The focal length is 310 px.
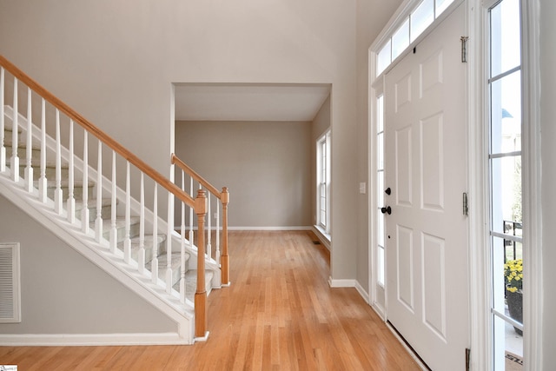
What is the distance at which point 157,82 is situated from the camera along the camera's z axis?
3295 millimetres

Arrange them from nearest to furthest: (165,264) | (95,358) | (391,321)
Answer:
1. (95,358)
2. (391,321)
3. (165,264)

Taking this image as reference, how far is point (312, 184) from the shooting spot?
7508 mm

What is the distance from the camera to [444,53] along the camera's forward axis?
5.49 ft

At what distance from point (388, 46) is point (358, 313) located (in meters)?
2.31

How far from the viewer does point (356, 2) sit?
132 inches

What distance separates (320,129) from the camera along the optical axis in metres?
6.45

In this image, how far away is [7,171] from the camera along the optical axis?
215cm

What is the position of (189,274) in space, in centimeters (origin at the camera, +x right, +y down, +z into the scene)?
(-90, 91, 317)

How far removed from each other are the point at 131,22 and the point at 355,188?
2.98 meters

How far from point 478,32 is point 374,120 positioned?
4.71 feet

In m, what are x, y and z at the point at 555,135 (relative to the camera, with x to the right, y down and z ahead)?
(0.90, -0.16, 1.00)

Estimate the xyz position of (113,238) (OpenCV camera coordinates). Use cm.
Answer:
(-114, 37, 214)

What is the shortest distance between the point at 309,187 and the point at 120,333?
6017 millimetres

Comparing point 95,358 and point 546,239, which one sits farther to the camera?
point 95,358

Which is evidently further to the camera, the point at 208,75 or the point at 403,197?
the point at 208,75

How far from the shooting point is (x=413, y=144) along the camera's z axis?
2.03 metres

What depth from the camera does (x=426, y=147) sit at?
187 centimetres

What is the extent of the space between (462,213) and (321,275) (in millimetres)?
2508

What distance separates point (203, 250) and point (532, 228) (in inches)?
75.1

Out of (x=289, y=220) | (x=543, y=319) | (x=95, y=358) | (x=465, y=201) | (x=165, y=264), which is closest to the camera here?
(x=543, y=319)

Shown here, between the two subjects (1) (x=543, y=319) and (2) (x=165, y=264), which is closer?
(1) (x=543, y=319)

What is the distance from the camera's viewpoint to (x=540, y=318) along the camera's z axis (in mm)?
1052
